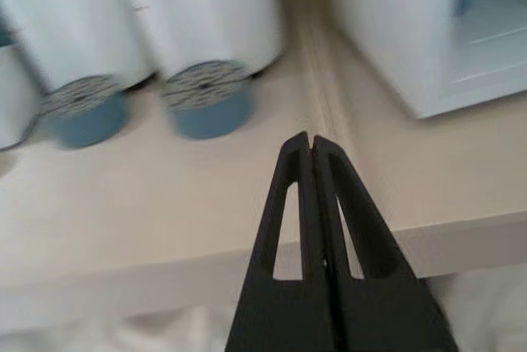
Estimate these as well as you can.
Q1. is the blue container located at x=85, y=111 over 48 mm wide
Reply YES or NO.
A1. YES

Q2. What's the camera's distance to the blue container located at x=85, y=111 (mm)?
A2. approx. 592 mm

